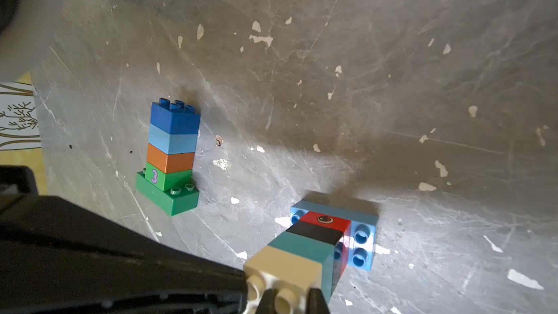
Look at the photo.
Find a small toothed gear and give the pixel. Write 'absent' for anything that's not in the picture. absent
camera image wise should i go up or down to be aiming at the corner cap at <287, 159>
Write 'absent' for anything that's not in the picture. absent
